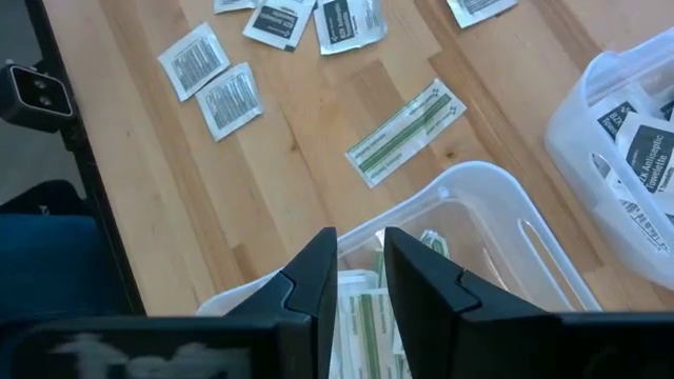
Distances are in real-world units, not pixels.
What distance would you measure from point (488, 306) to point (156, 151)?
316 mm

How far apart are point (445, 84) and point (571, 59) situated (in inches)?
3.32

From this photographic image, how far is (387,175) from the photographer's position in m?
0.26

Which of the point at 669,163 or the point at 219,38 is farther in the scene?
the point at 219,38

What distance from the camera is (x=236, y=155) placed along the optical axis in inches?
11.35

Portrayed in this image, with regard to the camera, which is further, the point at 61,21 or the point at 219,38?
the point at 61,21

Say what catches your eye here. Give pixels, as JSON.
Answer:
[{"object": "clear plastic tub", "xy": [475, 227]}]

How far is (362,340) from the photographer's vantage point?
23.5cm

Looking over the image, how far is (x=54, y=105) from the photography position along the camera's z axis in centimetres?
30.8

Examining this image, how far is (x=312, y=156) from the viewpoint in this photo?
272 mm

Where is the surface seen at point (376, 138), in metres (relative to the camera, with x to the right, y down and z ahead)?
(0.031, -0.037, 0.262)

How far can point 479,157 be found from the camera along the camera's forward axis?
24.3 cm

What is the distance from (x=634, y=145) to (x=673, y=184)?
3.0 centimetres

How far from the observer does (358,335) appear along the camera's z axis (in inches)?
9.26

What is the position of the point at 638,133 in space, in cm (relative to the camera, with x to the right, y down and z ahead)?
(18.1, -3.2, 20.2)

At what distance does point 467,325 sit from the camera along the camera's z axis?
2.25 inches

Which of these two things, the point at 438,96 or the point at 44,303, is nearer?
the point at 438,96

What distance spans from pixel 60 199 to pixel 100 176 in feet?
1.52
